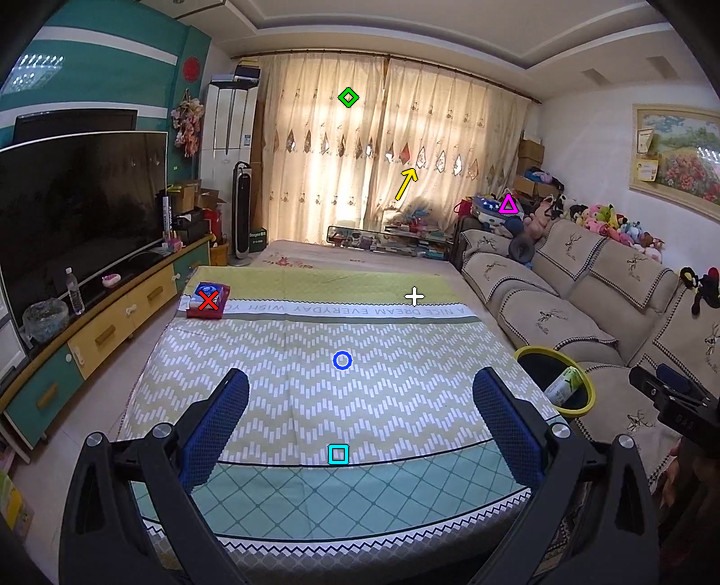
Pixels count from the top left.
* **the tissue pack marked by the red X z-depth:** 0.44 metres
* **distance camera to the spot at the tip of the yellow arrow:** 2.73 metres
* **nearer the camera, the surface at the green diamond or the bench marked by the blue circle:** the bench marked by the blue circle
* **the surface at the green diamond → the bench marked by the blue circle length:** 2.92 metres
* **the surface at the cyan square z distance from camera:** 0.26 metres
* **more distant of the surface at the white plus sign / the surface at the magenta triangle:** the surface at the magenta triangle
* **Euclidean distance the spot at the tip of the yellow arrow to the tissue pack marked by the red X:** 2.79 metres
